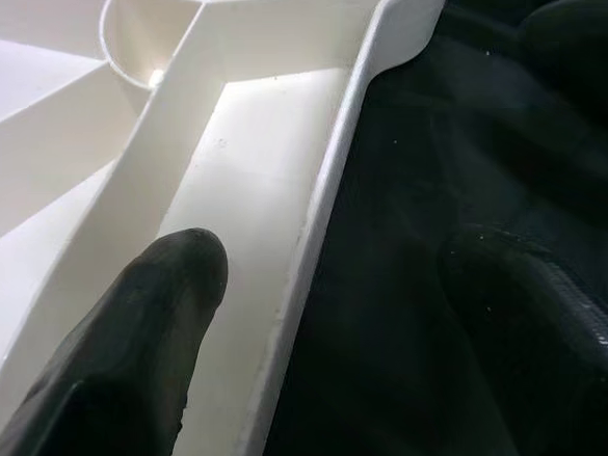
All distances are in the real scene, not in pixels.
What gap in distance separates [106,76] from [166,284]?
0.098 metres

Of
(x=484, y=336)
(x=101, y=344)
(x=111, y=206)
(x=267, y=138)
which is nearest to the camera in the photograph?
(x=101, y=344)

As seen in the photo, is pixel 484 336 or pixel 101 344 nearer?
pixel 101 344

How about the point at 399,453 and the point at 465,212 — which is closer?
the point at 399,453

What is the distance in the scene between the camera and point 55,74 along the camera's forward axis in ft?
0.551

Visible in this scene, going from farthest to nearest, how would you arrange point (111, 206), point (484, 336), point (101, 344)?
point (111, 206), point (484, 336), point (101, 344)

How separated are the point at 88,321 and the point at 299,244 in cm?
4.7

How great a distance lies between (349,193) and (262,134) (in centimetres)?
3.9

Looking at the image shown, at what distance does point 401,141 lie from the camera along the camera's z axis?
149mm

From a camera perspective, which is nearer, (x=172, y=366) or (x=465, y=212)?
(x=172, y=366)

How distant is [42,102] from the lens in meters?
0.128

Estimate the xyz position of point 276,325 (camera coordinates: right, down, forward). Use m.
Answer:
(-0.006, 0.021, 0.092)

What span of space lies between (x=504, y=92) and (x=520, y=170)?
0.113 feet

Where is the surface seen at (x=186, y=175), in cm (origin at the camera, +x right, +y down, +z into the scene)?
(-4.1, -1.9, 14.7)

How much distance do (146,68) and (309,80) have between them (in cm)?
6.1

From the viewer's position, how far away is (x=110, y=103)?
0.465 ft

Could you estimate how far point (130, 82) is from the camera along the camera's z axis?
0.134m

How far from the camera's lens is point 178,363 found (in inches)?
2.68

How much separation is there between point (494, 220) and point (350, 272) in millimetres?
48

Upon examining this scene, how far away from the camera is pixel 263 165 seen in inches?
5.73

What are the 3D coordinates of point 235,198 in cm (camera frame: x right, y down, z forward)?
(-2.3, -1.0, 14.1)

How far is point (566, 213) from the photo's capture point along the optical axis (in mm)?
131

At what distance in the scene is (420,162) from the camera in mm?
143
